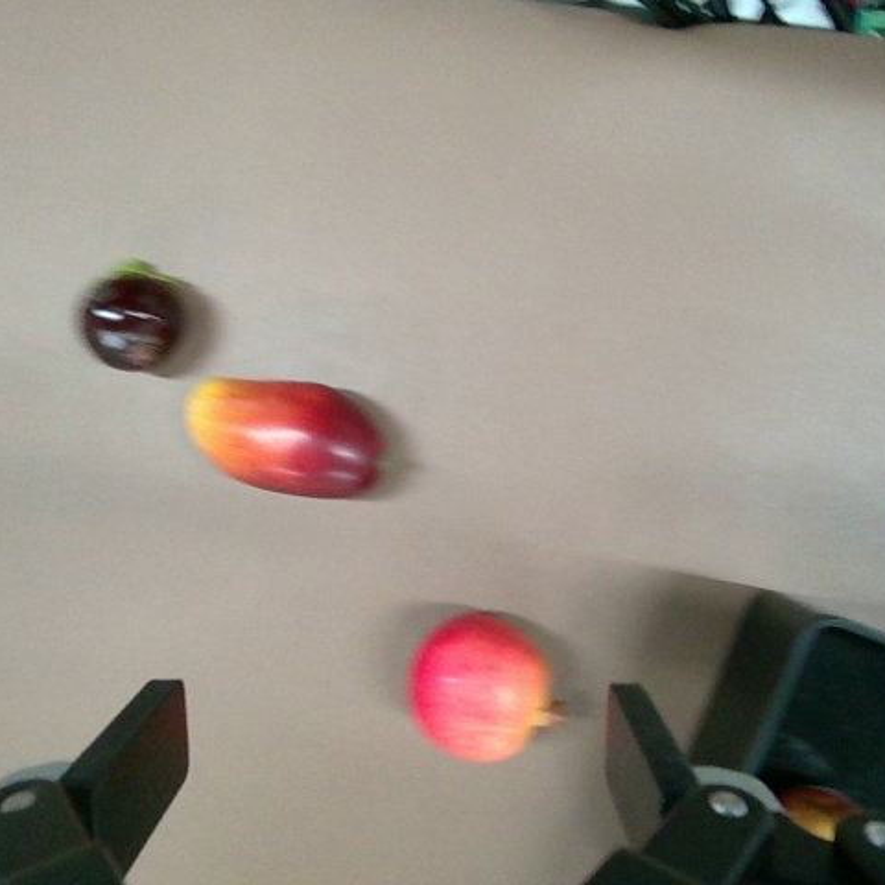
(1) Sorting detections by x descending, would the small dark glossy fruit seen at <133, 314> come after or before an object sitting exactly at the image centre?
Solution: after
(2) If the small dark glossy fruit seen at <133, 314> slid sideways at a constant speed, which way, right or left, would get it out of the photo later?
Solution: right
